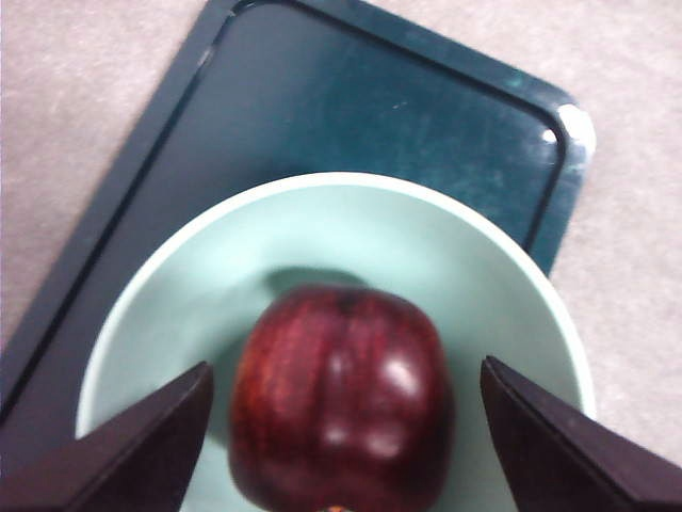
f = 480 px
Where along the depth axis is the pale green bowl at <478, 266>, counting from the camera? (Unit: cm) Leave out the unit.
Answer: 14.2
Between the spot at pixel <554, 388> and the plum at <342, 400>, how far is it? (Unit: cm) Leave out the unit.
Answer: 5.7
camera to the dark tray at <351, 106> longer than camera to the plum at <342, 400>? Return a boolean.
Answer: True
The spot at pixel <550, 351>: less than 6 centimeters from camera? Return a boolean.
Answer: False
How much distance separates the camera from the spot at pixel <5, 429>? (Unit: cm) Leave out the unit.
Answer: 16.5
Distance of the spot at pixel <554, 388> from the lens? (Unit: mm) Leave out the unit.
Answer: 129
